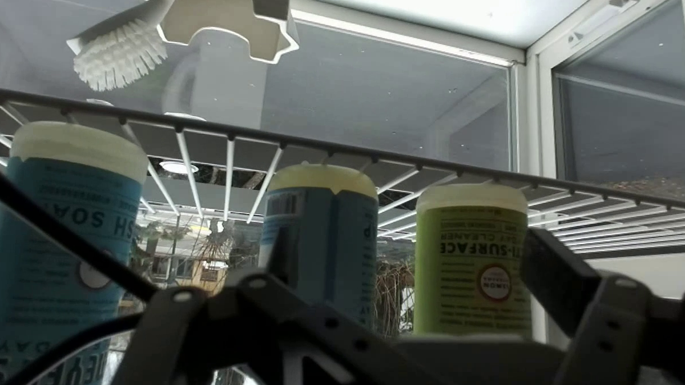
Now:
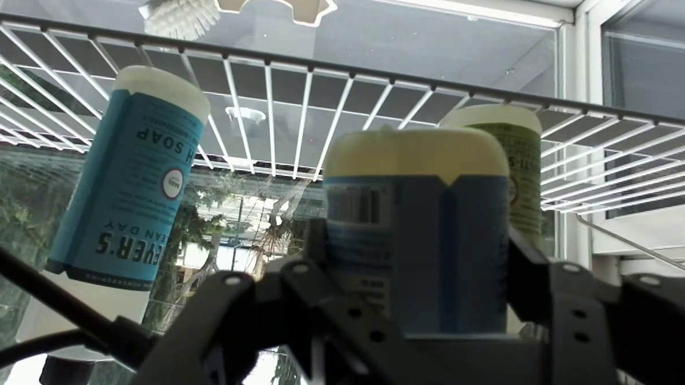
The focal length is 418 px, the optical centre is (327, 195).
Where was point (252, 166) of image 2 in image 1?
[201, 212]
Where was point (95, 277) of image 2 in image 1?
out of view
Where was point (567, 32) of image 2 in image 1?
[519, 71]
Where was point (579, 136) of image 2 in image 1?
[560, 208]
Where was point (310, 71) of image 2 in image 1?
[283, 146]
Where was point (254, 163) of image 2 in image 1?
[204, 210]
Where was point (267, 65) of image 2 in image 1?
[231, 138]
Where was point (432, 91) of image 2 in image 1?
[419, 169]
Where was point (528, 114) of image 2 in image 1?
[517, 194]
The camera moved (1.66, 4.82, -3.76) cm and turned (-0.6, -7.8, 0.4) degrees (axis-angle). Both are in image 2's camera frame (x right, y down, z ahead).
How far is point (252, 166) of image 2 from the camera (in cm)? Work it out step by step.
Same point in image 1: (201, 212)
Lens distortion: small
With the camera's turn undone = (201, 212) rotated by (0.6, 7.8, -0.4) degrees = (261, 208)
Parallax in y = 208 − 166 = 42 px
Pixels from centre = 208 − 195 = 13 px
Depth = (focal length × move down − pixels from centre × move ahead) / parallax = (418 × 4.82 − 13 × (-3.76)) / 42 = (2014.76 − (-48.88)) / 42 = 2063.64 / 42 = 49.1 cm
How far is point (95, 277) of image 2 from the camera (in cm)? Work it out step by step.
Same point in image 1: out of view, so can't triangulate
Depth by eye ≈ 23.2 cm
